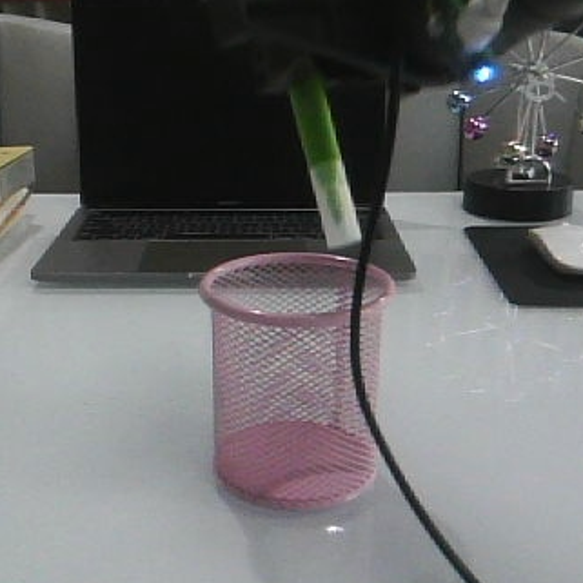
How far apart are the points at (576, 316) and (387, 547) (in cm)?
31.7
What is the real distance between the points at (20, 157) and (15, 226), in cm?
6.4
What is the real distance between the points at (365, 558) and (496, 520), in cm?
6.9
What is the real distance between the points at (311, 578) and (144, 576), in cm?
7.0
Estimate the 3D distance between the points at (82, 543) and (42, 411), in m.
0.135
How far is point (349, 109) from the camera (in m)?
0.862
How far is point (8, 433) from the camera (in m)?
0.484
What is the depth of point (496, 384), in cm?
53.3
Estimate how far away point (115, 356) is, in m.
0.578
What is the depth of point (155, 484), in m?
0.439
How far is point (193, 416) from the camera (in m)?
0.502
